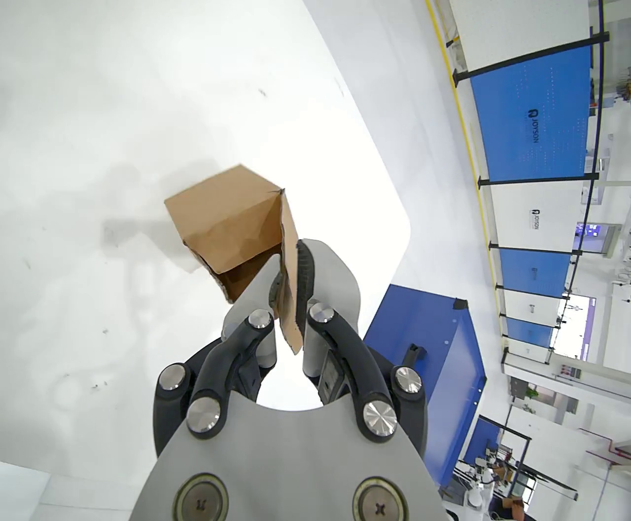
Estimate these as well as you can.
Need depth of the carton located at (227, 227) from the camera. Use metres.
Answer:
0.161 metres
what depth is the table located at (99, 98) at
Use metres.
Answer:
0.192 metres
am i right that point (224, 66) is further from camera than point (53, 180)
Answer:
yes
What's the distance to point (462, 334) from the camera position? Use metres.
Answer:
0.529 metres
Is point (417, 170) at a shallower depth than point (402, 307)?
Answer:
no
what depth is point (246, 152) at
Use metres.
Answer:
0.279 metres
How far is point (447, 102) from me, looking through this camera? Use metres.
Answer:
2.074 metres
